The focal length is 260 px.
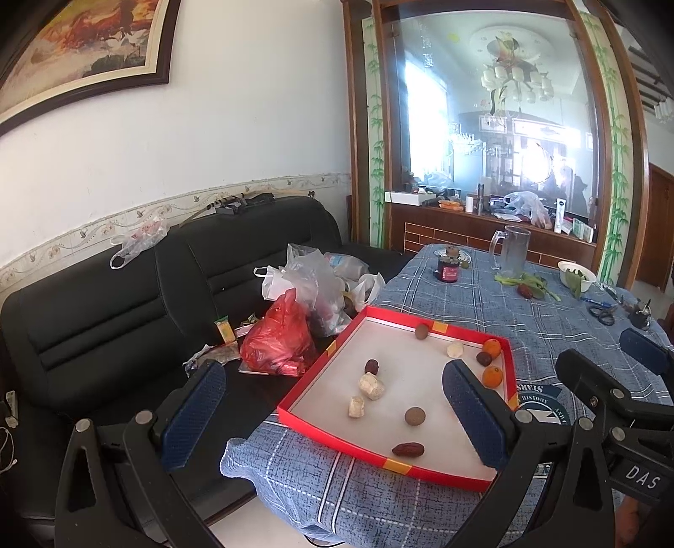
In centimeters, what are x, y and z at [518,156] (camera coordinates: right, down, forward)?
(95.5, -66.7, 97.5)

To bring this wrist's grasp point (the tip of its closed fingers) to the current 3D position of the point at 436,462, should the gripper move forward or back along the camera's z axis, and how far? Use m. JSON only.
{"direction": "forward", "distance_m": 0.075}

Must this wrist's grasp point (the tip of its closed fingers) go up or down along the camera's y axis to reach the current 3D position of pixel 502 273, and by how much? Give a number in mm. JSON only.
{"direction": "up", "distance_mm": 67}

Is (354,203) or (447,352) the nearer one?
(447,352)

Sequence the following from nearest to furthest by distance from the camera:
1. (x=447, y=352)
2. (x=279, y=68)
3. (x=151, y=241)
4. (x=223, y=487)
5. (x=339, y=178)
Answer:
(x=447, y=352) < (x=223, y=487) < (x=151, y=241) < (x=279, y=68) < (x=339, y=178)

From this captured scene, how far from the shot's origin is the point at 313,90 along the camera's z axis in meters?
1.386

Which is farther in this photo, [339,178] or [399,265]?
[339,178]

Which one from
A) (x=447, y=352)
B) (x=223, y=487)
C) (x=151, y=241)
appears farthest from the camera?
(x=151, y=241)

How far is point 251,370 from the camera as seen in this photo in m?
0.785

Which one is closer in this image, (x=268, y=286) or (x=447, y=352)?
(x=447, y=352)

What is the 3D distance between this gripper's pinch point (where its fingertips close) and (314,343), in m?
0.754

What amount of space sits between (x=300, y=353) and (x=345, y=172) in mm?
1488

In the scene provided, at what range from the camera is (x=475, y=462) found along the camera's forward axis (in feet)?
0.648

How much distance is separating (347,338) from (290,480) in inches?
9.23

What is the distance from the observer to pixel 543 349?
348mm

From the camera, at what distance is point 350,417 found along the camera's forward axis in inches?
10.44

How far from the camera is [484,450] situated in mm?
63

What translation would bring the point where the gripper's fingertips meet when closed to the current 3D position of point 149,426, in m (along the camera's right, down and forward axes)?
(-0.056, 0.008, -0.075)

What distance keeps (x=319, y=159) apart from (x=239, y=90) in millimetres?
733

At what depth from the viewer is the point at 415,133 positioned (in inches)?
55.64

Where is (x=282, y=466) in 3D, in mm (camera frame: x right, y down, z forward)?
(-52, 184, 215)

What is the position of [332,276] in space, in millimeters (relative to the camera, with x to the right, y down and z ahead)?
(-7, -33, 968)

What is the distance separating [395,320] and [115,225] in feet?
3.766

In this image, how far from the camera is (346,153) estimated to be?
5.853 feet

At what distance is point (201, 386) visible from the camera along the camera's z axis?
0.270ft

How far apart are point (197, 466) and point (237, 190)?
123.0cm

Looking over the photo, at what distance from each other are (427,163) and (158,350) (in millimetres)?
1713
